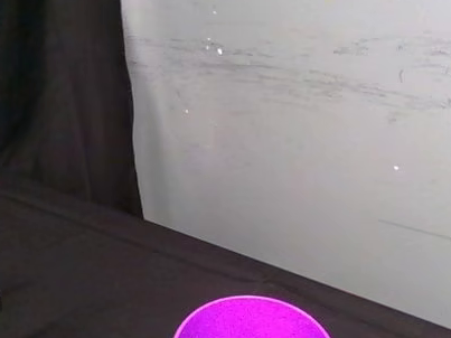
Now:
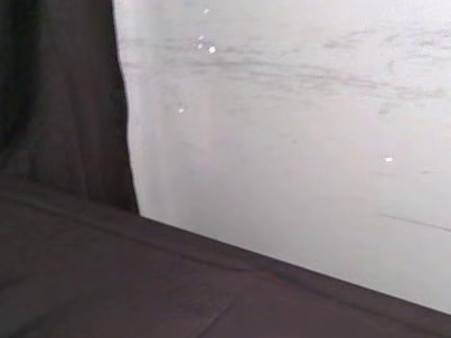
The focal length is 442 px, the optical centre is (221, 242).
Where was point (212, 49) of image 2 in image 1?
[220, 51]
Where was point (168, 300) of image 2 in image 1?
[174, 310]
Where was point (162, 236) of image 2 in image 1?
[168, 242]
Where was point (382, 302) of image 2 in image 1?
[389, 317]
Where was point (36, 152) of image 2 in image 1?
[40, 151]
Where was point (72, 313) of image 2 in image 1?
[78, 322]
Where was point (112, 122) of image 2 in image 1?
[117, 122]
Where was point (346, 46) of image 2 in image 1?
[356, 53]
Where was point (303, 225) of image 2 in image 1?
[308, 230]
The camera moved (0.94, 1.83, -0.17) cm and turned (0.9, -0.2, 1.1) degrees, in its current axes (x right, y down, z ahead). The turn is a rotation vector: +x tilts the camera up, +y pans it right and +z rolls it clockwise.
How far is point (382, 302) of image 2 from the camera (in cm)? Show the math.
Same point in image 1: (389, 317)
Lens distortion: small
Without the rotation = (389, 317) rotated by (-0.9, 0.2, -1.1) degrees = (393, 321)
Shift in y = 321 - 302 = 19 px
Pixels from centre = 321 - 242 = 79 px
Depth = (focal length · move down - pixels from centre · move ahead) / shift = (442 · 1.83 - 79 · (-0.17)) / 19 = (808.86 - (-13.43)) / 19 = 822.29 / 19 = 43.3 cm
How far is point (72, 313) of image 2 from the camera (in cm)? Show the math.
Same point in image 1: (78, 322)
Lens distortion: small
Without the rotation = (78, 322) rotated by (-0.9, 0.2, -1.1) degrees = (81, 332)
Shift in y = 332 - 313 = 19 px
Pixels from centre = 332 - 242 = 90 px
Depth = (focal length · move down - pixels from centre · move ahead) / shift = (442 · 1.83 - 90 · (-0.17)) / 19 = (808.86 - (-15.3)) / 19 = 824.16 / 19 = 43.4 cm
